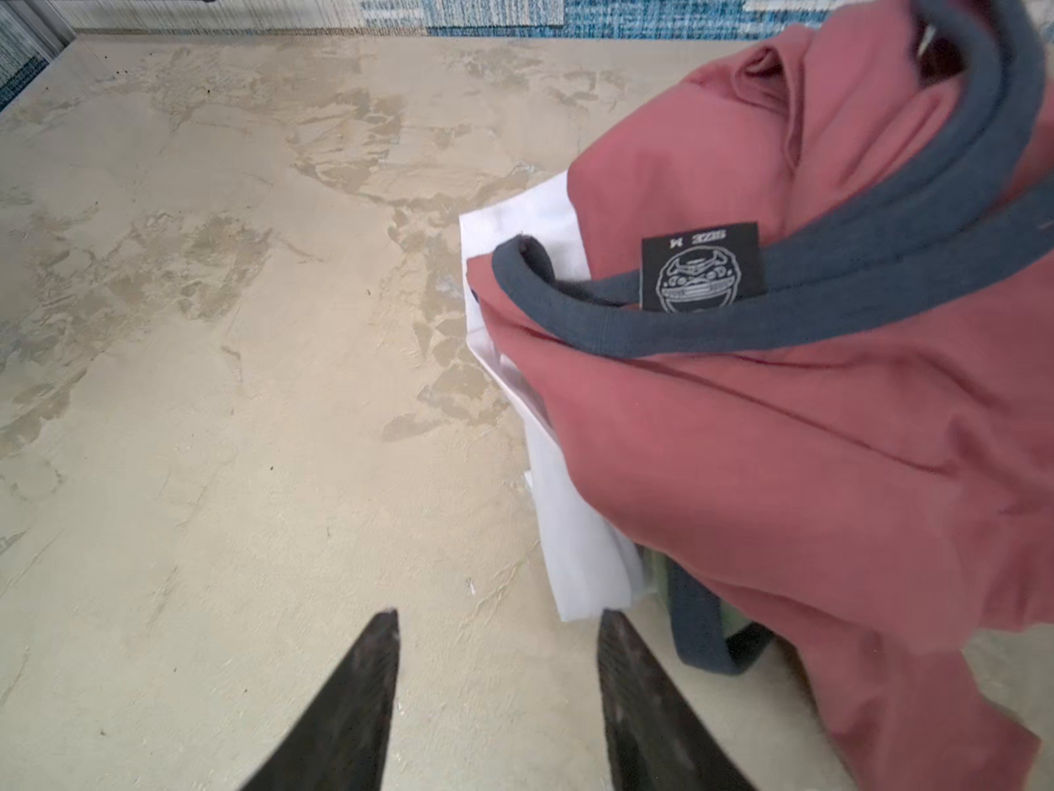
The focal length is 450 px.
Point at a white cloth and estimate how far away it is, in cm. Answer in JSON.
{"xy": [591, 542], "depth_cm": 16.7}
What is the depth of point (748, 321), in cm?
13.9
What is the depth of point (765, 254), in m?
0.145
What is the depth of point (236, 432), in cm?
26.0
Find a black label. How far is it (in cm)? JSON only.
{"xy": [700, 267], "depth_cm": 15.3}
